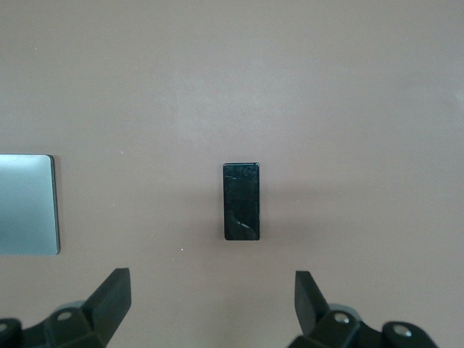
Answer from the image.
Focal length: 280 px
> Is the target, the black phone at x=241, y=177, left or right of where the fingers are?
right
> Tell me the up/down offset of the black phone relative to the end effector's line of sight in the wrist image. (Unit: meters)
up 0.010
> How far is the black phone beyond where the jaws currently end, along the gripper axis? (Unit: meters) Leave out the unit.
0.394
